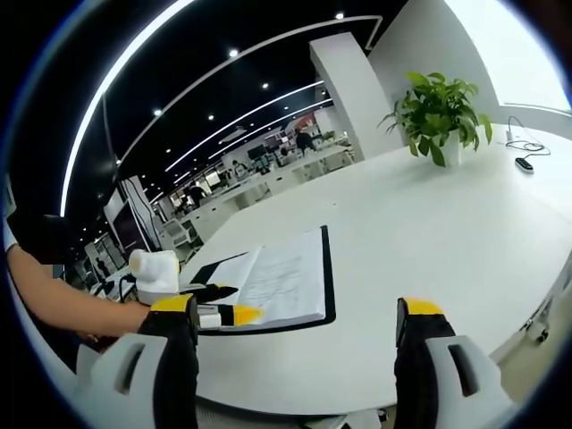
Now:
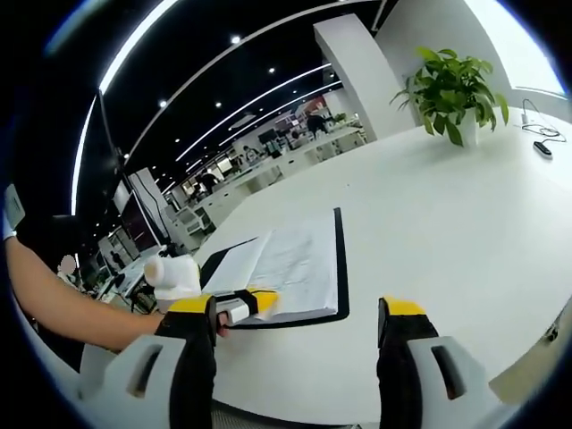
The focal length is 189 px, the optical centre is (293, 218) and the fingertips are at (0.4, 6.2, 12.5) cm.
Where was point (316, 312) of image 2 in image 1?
[305, 317]
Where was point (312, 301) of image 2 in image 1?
[302, 308]
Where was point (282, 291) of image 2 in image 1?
[273, 299]
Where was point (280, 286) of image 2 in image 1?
[271, 294]
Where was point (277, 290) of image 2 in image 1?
[268, 298]
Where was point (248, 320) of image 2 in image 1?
[242, 326]
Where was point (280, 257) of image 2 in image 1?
[270, 269]
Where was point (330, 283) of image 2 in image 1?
[318, 292]
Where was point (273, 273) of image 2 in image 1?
[264, 283]
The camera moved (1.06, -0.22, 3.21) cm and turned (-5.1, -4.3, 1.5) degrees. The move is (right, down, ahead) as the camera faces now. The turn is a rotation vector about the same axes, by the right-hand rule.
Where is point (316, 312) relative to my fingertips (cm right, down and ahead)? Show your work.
In image 1: (305, 317)
Lens distortion: too large to triangulate
Depth by eye ≈ 22.8 cm
Right of the camera ≈ 3.1 cm
Down from the camera ≈ 12.5 cm
From the fingertips = (right, down, depth) - fingertips = (3.1, 12.5, 22.8) - (0.4, 6.2, 12.5) = (2.7, 6.3, 10.3) cm
Is that point where the fingertips would close? no
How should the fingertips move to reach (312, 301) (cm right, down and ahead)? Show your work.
In image 1: (302, 308)
Lens distortion: too large to triangulate
Depth by eye ≈ 24.4 cm
Right of the camera ≈ 2.7 cm
Down from the camera ≈ 11.6 cm
From the fingertips = (right, down, depth) - fingertips = (2.7, 11.6, 24.4) - (0.4, 6.2, 12.5) = (2.3, 5.4, 11.9) cm
Is that point where the fingertips would close? no
